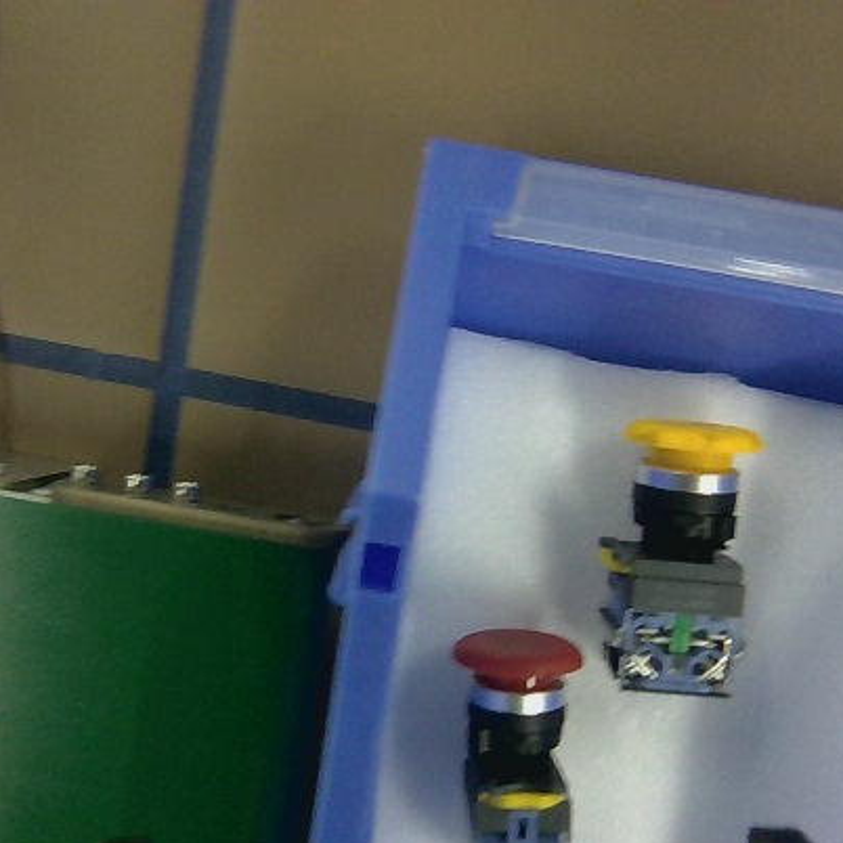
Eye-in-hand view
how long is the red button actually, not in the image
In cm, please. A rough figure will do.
4

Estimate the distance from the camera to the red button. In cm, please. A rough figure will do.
28

